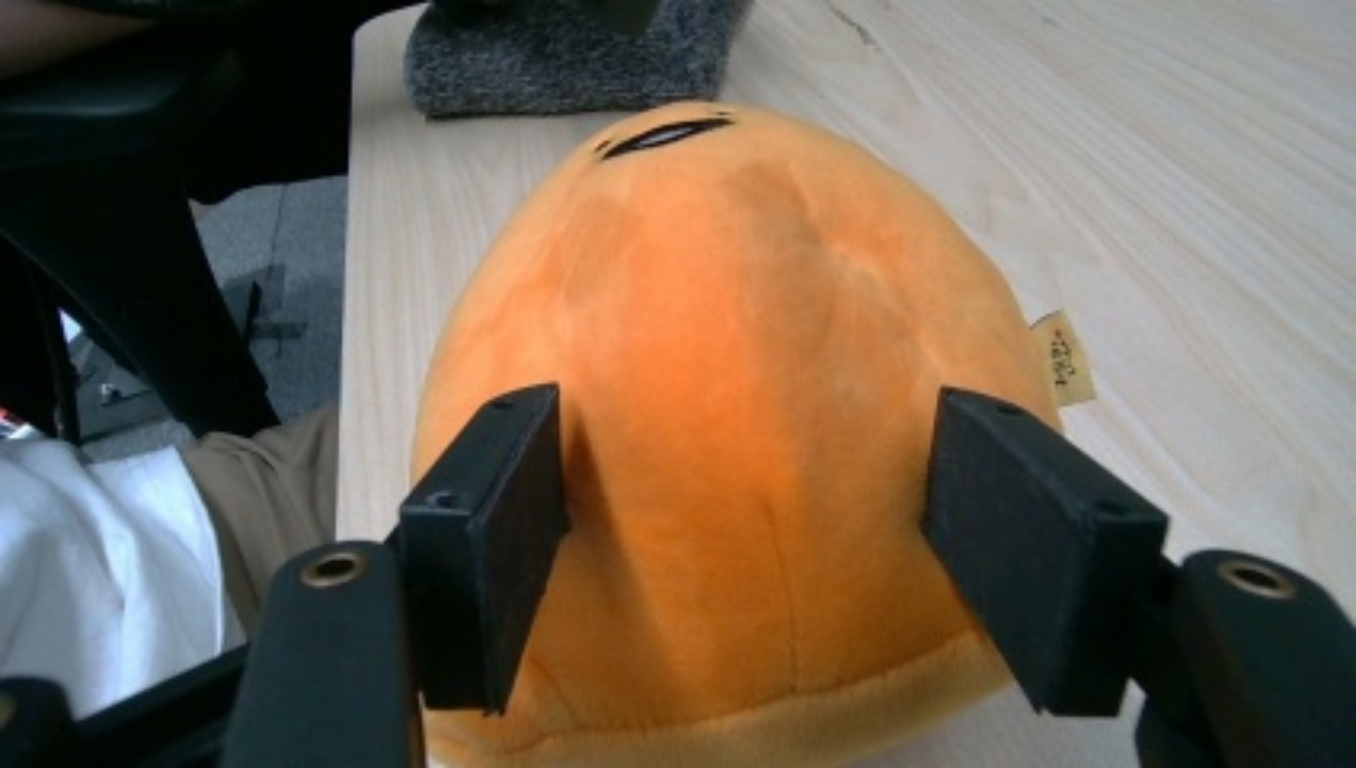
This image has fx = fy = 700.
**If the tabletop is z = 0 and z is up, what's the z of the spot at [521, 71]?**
About 0.026 metres

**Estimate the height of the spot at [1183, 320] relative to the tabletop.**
About 0.000 metres

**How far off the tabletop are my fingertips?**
About 0.081 metres

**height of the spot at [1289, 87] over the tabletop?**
About 0.000 metres

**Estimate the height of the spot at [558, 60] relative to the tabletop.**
About 0.028 metres

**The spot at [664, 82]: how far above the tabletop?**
About 0.020 metres

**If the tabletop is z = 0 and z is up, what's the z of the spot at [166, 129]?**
About 0.037 metres

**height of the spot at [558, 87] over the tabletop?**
About 0.020 metres

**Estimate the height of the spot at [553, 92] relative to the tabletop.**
About 0.018 metres

